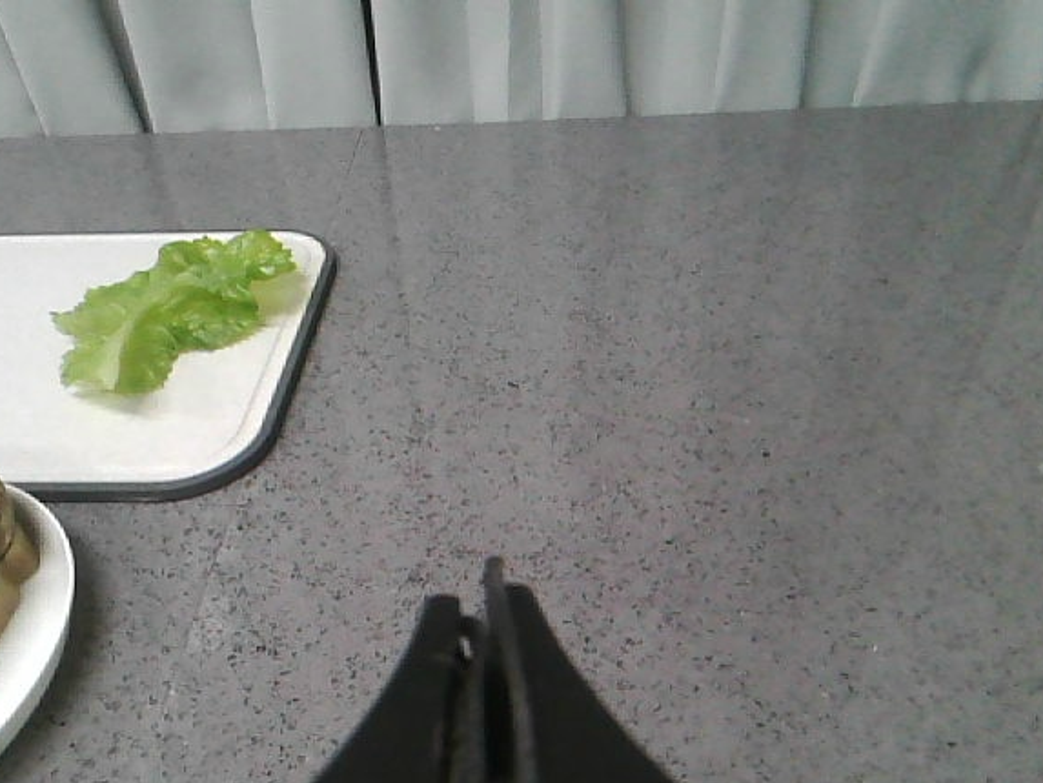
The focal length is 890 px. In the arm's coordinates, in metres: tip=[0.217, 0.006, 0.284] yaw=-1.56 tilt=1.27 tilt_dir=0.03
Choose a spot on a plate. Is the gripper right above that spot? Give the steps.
Plate: pixel (6, 691)
Where the gripper would land: below the picture
Offset right in the picture ≈ -0.180 m
Offset up in the picture ≈ 0.119 m
Picture right, in the arm's axes = (cos(yaw), sin(yaw)) = (cos(-1.56), sin(-1.56)) = (0.011, -1.000)
Picture up, in the arm's axes = (-sin(yaw), cos(yaw)) = (1.000, 0.011)
Move = offset right × picture right + offset up × picture up = -0.180 × (0.011, -1.000) + 0.119 × (1.000, 0.011) = (0.117, 0.181) m
Goal = tip + move = (0.217, 0.006) + (0.117, 0.181) = (0.334, 0.187) m
Distance to move = √(0.117² + 0.181²) = 0.216 m
Lined up (within 0.02 m)? 0.216 ≥ 0.02, so no
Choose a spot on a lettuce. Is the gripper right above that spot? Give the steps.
Lettuce: pixel (201, 299)
Where the gripper would land: below the picture
Offset right in the picture ≈ -0.158 m
Offset up in the picture ≈ 0.349 m
Picture right, in the arm's axes = (cos(yaw), sin(yaw)) = (cos(-1.56), sin(-1.56)) = (0.011, -1.000)
Picture up, in the arm's axes = (-sin(yaw), cos(yaw)) = (1.000, 0.011)
Move = offset right × picture right + offset up × picture up = -0.158 × (0.011, -1.000) + 0.349 × (1.000, 0.011) = (0.347, 0.162) m
Goal = tip + move = (0.217, 0.006) + (0.347, 0.162) = (0.564, 0.168) m
Distance to move = √(0.347² + 0.162²) = 0.383 m
Lined up (within 0.02 m)? 0.383 ≥ 0.02, so no
